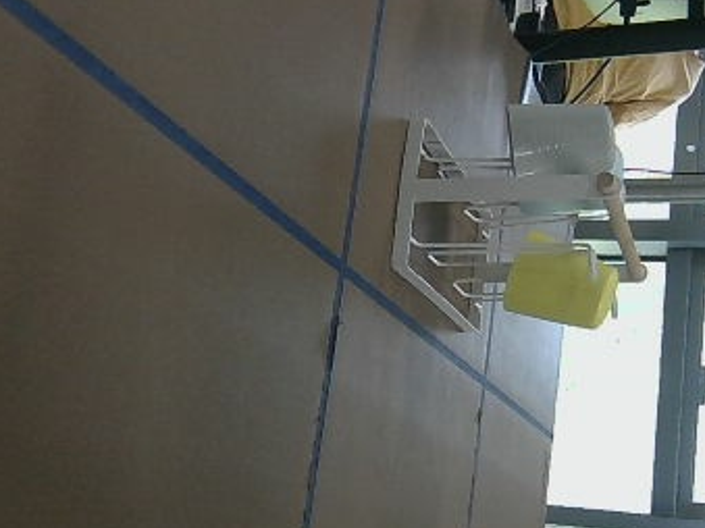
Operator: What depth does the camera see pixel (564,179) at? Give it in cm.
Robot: 75.3 centimeters
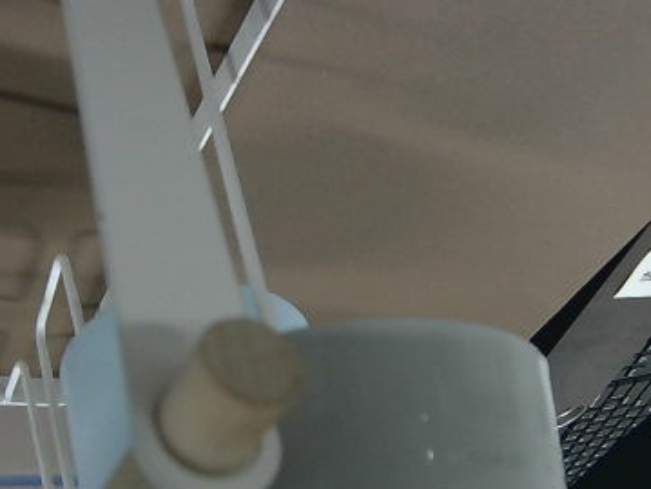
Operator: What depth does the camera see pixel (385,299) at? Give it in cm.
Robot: 39.7 centimeters
